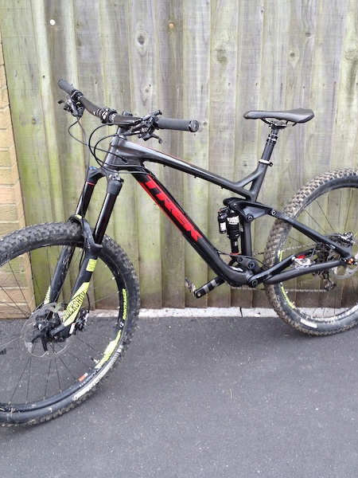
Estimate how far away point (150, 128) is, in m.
1.756
